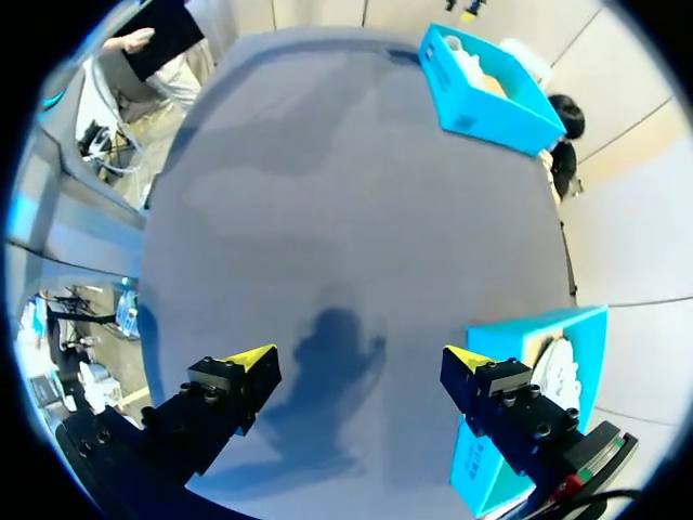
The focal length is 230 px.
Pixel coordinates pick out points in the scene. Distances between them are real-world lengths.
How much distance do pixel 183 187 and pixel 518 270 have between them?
697 millimetres

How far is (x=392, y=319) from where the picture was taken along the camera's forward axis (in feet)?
1.128

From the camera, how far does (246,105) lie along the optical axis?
1.250 ft

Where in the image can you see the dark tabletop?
[326, 217]

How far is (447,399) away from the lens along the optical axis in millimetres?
332

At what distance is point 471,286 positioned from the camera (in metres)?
0.363

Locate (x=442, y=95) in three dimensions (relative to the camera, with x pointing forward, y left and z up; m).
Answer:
(0.379, -0.181, 0.380)

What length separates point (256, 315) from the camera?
0.325 metres

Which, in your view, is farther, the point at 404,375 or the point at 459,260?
the point at 459,260

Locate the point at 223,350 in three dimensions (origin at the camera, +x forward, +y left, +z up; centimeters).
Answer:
(31.0, 22.8, -13.9)

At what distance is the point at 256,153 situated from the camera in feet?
1.195

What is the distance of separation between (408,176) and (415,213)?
0.075m

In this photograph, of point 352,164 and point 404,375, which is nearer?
point 404,375

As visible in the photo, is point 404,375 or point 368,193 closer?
point 404,375

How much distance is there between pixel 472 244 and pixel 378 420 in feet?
1.142

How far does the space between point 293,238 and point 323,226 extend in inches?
1.98

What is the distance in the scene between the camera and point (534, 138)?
0.361 m

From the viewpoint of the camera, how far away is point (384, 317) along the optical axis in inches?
13.51
